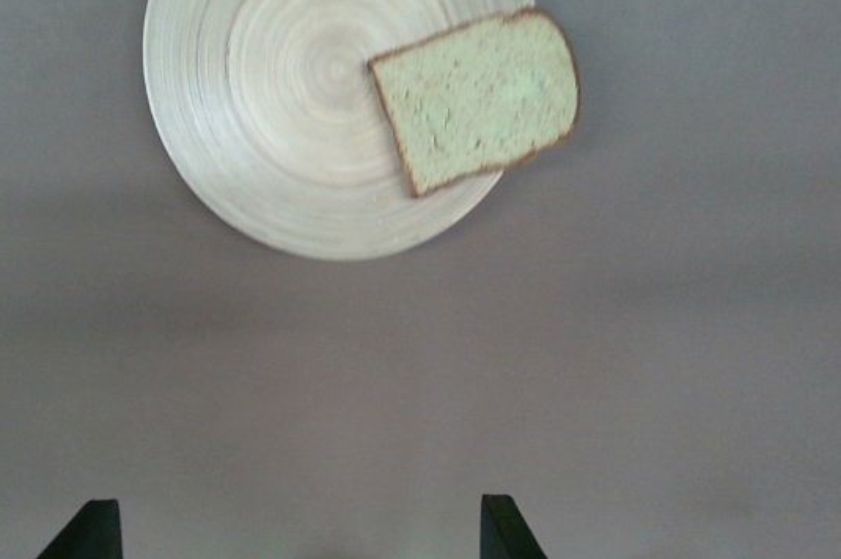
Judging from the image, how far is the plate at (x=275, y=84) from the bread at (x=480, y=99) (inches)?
Just about 6.5in.
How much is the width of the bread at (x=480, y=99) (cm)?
I'd put it at 14.0cm.
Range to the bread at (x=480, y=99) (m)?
Roughly 0.455m from the viewpoint.
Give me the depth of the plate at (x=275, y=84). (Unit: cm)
It's roughly 49.7cm from the lens.
